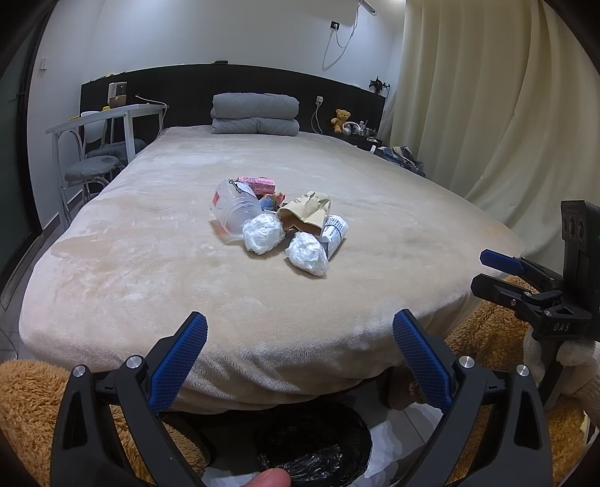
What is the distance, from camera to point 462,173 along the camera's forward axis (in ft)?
3.92

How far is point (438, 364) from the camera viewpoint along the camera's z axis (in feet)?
0.22

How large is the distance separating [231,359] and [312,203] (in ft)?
0.80

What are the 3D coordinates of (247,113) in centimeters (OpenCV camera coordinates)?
(-36.3, -92.7, 134.0)

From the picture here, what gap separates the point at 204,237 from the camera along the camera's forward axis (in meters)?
0.32

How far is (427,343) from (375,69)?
2763 mm

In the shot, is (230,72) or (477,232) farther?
(230,72)

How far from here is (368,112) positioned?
206.4 centimetres

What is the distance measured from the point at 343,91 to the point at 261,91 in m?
0.81

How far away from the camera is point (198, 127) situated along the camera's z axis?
58.36 inches

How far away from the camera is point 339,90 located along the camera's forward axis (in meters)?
1.85

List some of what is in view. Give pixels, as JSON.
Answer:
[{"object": "white desk", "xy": [108, 116]}]

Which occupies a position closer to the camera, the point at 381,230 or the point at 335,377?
the point at 335,377

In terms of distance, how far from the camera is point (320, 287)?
28.8 centimetres

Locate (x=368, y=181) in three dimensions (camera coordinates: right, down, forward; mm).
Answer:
(227, -233, 732)

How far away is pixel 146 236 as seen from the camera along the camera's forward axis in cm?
29.4

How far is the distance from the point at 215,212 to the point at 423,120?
205.9 centimetres
